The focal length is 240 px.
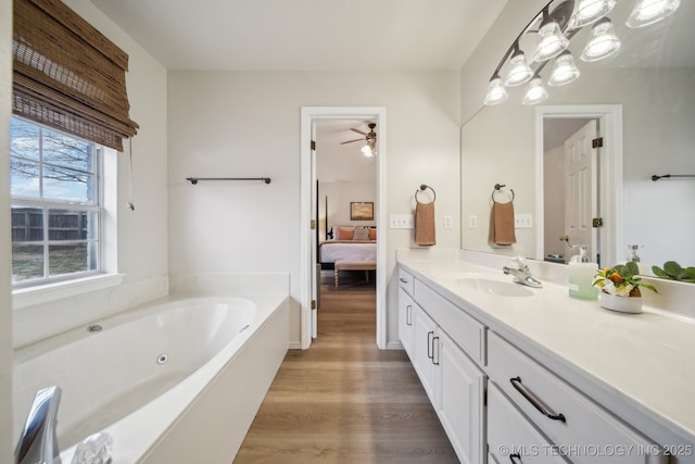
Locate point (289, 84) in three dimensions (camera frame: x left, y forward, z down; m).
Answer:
(0.49, 2.02, -1.24)

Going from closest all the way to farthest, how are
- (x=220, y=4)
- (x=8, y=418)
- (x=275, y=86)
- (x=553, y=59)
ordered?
(x=8, y=418)
(x=553, y=59)
(x=220, y=4)
(x=275, y=86)

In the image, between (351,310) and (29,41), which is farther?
(351,310)

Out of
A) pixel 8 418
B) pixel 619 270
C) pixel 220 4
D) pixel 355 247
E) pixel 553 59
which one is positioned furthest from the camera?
pixel 355 247

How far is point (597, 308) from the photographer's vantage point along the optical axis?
830 mm

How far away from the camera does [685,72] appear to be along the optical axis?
760mm

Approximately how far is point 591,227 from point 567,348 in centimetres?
76

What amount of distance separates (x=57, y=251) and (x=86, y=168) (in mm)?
523

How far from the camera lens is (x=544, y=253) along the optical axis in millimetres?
1264

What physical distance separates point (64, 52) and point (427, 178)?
2.27 m

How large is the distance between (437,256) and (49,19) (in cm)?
263

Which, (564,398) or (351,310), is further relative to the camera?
(351,310)

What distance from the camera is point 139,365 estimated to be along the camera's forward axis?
4.74 feet

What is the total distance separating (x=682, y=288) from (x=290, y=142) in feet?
7.18

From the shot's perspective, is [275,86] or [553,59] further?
[275,86]

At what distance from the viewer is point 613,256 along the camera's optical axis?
3.09 feet

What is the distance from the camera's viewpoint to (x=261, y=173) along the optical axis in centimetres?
204

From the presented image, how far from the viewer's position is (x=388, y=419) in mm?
1330

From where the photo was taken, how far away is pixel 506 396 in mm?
732

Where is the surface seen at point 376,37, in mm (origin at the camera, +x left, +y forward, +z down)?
(-198, 1660, -1337)

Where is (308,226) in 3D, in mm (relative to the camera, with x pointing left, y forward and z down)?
(329, 2062, -46)

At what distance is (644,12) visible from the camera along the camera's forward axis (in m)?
0.81

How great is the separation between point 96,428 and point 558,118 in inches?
103
